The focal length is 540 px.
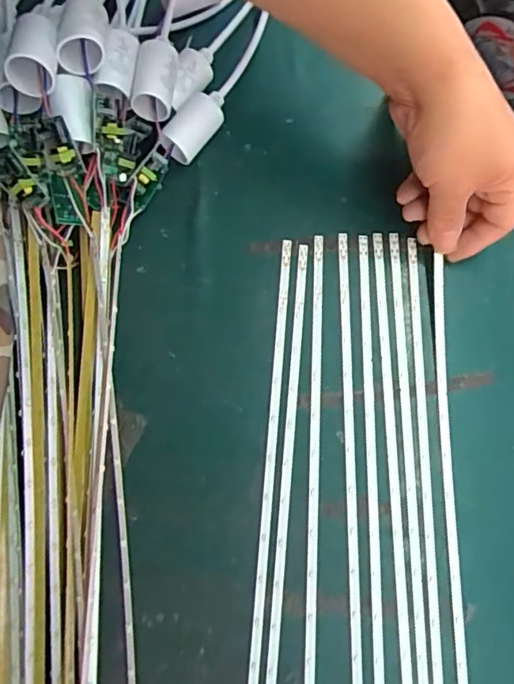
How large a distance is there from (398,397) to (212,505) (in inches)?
5.65

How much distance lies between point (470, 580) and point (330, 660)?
10.1cm

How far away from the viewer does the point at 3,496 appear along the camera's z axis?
0.332 metres

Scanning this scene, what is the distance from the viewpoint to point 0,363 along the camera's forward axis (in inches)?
13.05

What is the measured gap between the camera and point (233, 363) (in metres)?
0.370

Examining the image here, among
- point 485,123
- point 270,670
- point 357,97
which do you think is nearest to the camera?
point 485,123

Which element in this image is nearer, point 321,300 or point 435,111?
point 435,111

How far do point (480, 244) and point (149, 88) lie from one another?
0.240m

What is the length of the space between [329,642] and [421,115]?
12.71 inches

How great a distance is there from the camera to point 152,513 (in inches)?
13.89

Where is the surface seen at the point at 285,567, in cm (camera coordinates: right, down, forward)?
(1.8, 14.4, 34.3)

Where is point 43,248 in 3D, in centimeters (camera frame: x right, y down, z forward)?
(-14.0, -6.1, 35.2)

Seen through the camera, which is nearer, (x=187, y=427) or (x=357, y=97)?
(x=187, y=427)

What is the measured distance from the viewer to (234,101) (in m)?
0.402

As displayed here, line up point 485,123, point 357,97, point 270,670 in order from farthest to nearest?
point 357,97, point 270,670, point 485,123

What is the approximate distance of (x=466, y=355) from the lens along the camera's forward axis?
370 millimetres

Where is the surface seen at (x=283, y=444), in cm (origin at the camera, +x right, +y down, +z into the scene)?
(1.8, 6.8, 35.7)

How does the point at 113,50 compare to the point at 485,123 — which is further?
the point at 113,50

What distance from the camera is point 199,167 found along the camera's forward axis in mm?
397

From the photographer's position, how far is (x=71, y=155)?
1.087 feet

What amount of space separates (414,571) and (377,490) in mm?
54

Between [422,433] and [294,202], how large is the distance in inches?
7.31

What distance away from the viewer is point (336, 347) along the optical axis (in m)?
0.373
